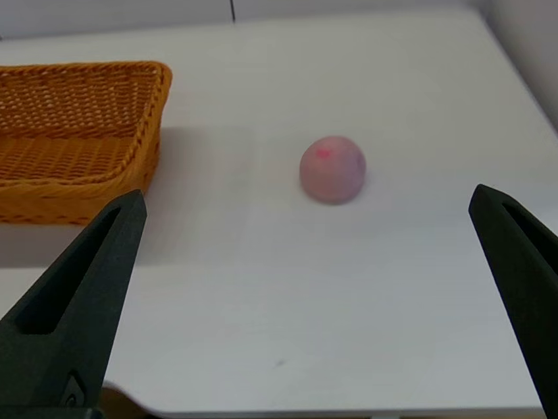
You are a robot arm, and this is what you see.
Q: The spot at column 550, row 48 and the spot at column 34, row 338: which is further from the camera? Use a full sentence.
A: Looking at the spot at column 550, row 48 and the spot at column 34, row 338, the one further back is the spot at column 550, row 48.
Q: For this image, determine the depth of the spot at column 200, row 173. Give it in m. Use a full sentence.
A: The spot at column 200, row 173 appears at a camera distance of 0.455 m.
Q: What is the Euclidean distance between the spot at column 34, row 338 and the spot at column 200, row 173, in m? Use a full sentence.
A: The distance of the spot at column 34, row 338 from the spot at column 200, row 173 is about 0.389 m.
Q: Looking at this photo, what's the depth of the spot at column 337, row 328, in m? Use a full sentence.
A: Relative to the camera, the spot at column 337, row 328 sits at a depth of 0.331 m.
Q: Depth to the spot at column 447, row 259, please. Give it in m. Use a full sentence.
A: In this image, the depth of the spot at column 447, row 259 is roughly 0.366 m.
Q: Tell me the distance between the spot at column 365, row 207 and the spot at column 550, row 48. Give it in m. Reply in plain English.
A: Straight-line distance, the spot at column 365, row 207 to the spot at column 550, row 48: 0.321 m.
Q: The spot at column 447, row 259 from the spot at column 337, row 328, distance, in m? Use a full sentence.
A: From the spot at column 447, row 259 to the spot at column 337, row 328 it is 0.116 m.
